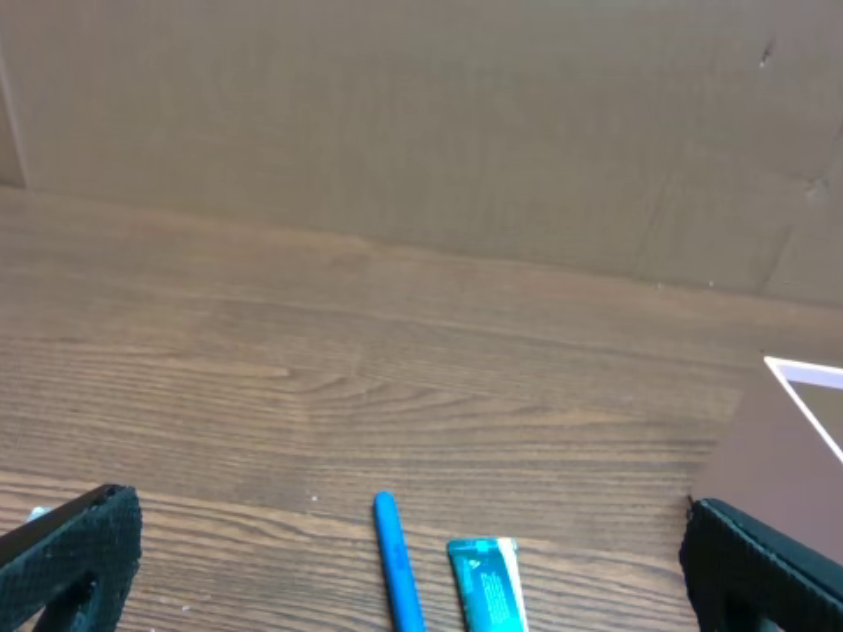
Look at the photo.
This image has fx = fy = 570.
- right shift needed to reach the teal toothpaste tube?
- Yes
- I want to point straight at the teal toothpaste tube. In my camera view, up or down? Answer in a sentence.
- To point right at the teal toothpaste tube, the image-frame shift for the gripper is down.
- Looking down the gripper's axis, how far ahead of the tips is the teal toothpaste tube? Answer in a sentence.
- Only counting the approach direction, the teal toothpaste tube is forward of the fingertip plane by 12.6 cm.
